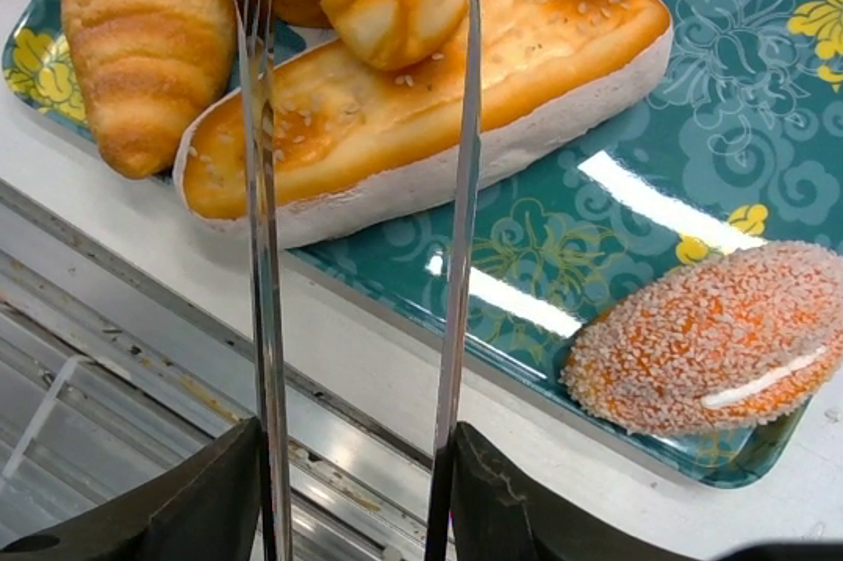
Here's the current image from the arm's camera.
<question>Which of the sugared orange-pink bun or the croissant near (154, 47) would a wiper moving downward from the image's top border reach sooner?</question>
<answer>the croissant</answer>
<question>To slide the sugared orange-pink bun horizontally in the image until it touches the croissant, which way does the sugared orange-pink bun move, right or left?</question>
<answer>left</answer>
<question>Which sideways error, left or right from the camera's view, does the sugared orange-pink bun have when the gripper is the reference?</question>
<answer>right</answer>
<question>If the gripper moved a little to the left in this view, would it get closer to the croissant?</question>
<answer>yes</answer>
